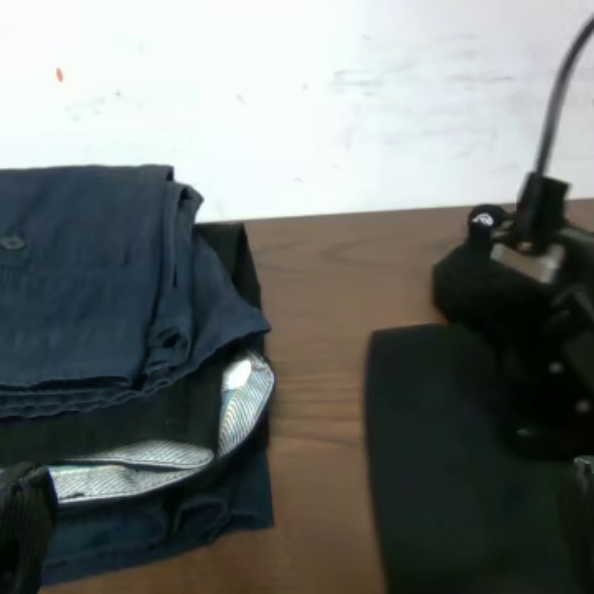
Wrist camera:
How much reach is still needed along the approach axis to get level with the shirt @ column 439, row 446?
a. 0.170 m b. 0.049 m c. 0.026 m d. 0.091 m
a.
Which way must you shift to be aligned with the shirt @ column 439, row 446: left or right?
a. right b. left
a.
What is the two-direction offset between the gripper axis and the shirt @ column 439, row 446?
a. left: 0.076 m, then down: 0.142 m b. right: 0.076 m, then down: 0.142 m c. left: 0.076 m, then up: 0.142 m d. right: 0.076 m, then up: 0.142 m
b.
